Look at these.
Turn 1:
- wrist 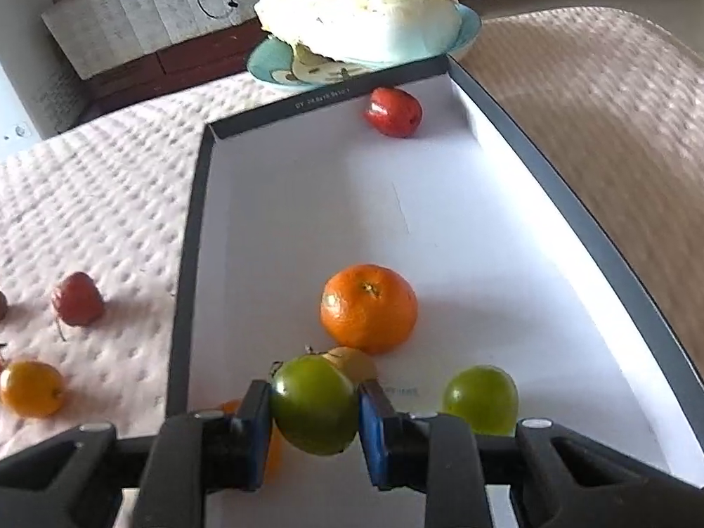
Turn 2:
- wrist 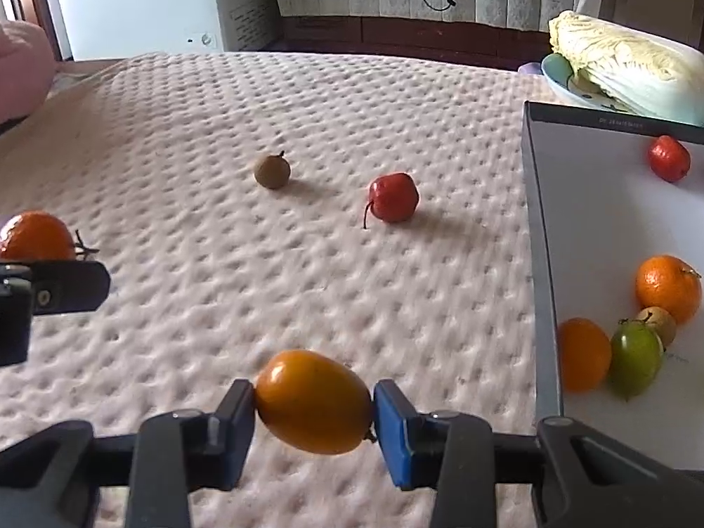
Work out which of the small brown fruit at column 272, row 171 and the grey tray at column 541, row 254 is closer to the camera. grey tray
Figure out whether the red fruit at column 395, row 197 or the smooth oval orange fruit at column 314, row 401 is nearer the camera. smooth oval orange fruit
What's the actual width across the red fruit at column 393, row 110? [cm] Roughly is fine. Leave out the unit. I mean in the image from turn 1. 4
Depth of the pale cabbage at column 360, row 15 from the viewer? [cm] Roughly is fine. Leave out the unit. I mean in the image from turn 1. 37
